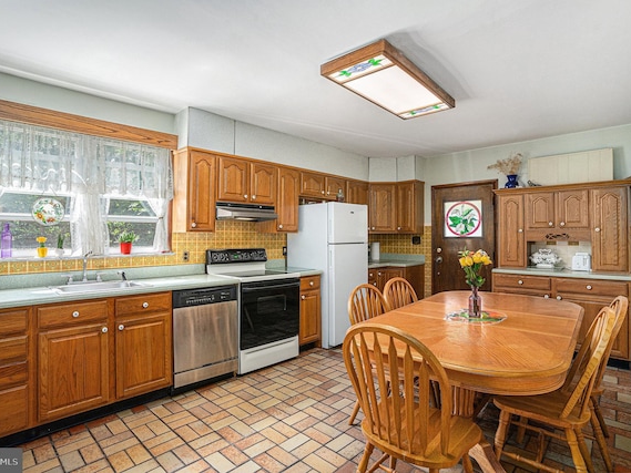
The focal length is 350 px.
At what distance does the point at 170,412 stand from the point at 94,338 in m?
0.78

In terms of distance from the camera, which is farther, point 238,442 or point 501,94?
point 501,94

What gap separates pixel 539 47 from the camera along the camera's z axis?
2.36 meters

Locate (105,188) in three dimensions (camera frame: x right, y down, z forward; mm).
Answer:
(-1886, -428, 3101)

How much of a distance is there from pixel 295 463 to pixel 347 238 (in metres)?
2.62

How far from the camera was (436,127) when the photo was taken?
4051mm

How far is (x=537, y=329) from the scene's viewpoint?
2151 mm

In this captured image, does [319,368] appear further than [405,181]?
No

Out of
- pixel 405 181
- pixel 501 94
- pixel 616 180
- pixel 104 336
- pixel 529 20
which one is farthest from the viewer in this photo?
pixel 405 181

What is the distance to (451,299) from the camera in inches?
121

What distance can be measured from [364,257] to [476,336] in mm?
2559

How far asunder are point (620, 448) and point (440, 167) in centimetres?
399

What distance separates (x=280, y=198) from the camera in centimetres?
411

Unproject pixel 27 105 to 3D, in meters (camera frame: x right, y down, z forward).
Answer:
(-2.22, -1.01, 2.63)

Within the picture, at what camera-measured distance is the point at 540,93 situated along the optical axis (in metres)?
3.12

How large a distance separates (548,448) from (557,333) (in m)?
0.78

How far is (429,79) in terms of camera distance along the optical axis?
2.74 m

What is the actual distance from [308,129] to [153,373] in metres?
2.89

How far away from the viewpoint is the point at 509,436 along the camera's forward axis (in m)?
2.36

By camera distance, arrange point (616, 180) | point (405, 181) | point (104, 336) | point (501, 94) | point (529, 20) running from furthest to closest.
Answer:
point (405, 181) > point (616, 180) > point (501, 94) > point (104, 336) > point (529, 20)

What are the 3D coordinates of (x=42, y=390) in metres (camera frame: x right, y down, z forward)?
(-1.77, 1.00, 2.22)

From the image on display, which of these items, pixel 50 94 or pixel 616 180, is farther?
pixel 616 180

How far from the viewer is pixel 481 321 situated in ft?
7.65
